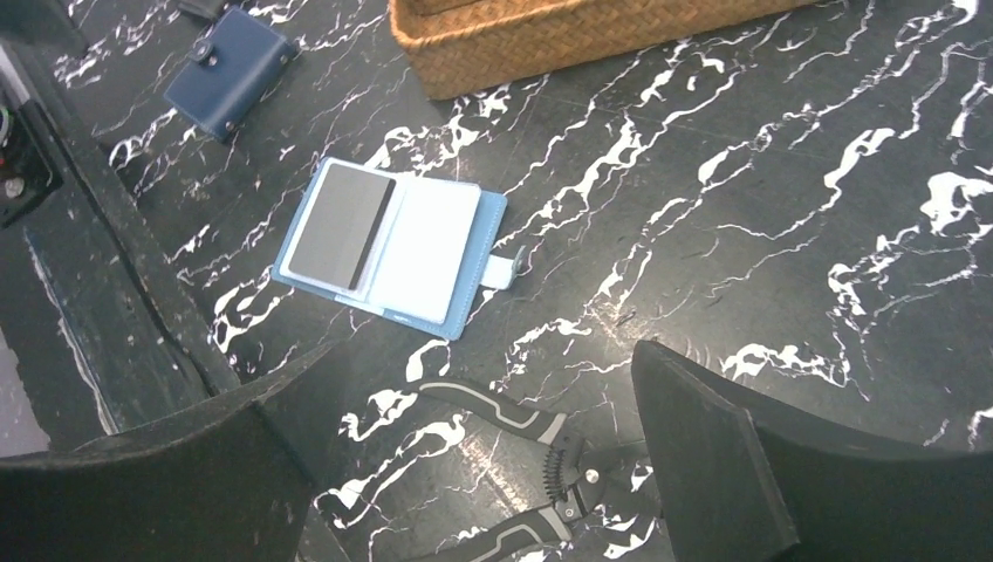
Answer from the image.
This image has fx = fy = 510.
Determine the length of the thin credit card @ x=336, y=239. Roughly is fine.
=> The overall length of the thin credit card @ x=336, y=239 works out to 9 centimeters.
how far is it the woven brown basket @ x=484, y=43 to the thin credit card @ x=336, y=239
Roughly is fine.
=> The 3D distance between the woven brown basket @ x=484, y=43 and the thin credit card @ x=336, y=239 comes to 17 centimeters.
